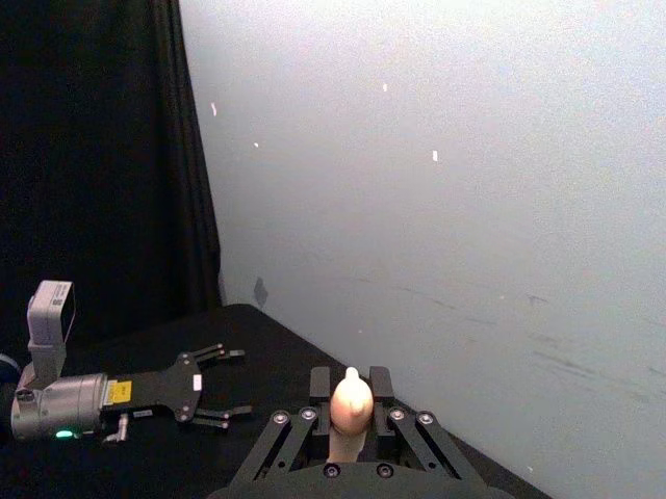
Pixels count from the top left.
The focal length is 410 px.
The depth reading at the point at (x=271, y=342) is 31.3 inches.
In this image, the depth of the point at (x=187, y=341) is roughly 31.8 inches.
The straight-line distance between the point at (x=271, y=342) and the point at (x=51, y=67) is 28.0 inches.
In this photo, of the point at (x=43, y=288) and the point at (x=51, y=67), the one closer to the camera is the point at (x=43, y=288).
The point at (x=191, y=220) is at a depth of 40.0 inches.
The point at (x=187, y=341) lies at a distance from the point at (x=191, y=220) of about 13.1 inches.
